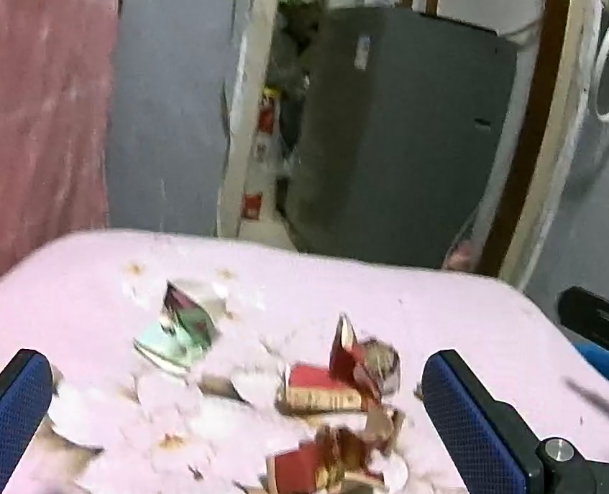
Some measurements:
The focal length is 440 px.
Operator: How far into the scene is pixel (562, 124), counting from the camera (centimeters)? A rough figure will do.
Robot: About 85 cm.
Operator: In this picture, how far from the camera is pixel (400, 86) (centimeters)? A rough figure will do.
Robot: About 110 cm.
Operator: Estimate the distance between the camera and pixel (308, 484). In centimeters, please. A rough figure will do.
Robot: About 16 cm.
Operator: What distance separates pixel (588, 253) from the camera (centimeters)? A rough figure will do.
Robot: About 90 cm.
Operator: Which is at less depth: pixel (103, 123) or pixel (528, 290)?
Robot: Pixel (103, 123).
Operator: dist pixel (588, 253) to pixel (103, 123) (centimeters)? A rough figure will do.
Robot: About 105 cm.
Operator: How far from the camera would you say pixel (189, 0) is (centimeters)? A rough figure will do.
Robot: About 59 cm.
